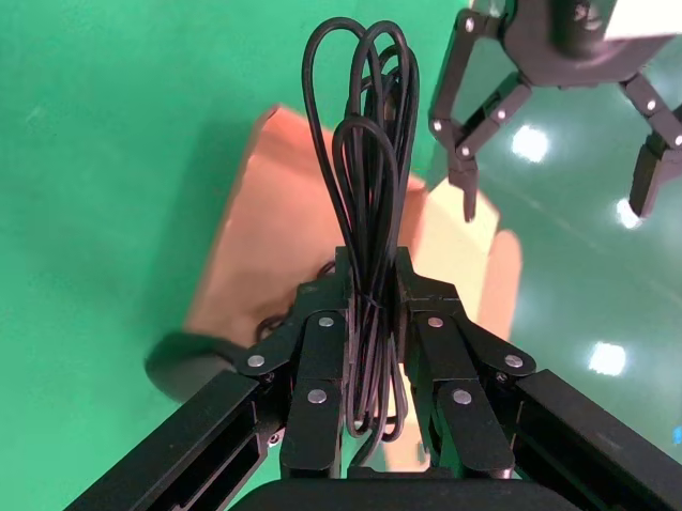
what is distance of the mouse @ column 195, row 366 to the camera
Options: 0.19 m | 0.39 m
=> 0.39 m
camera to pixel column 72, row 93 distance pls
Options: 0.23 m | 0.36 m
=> 0.36 m
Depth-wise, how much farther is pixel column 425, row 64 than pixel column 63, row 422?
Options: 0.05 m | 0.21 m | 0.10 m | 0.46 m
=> 0.21 m
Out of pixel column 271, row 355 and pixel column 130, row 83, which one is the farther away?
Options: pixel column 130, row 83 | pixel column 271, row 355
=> pixel column 130, row 83
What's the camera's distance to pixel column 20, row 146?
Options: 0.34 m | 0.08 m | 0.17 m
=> 0.34 m
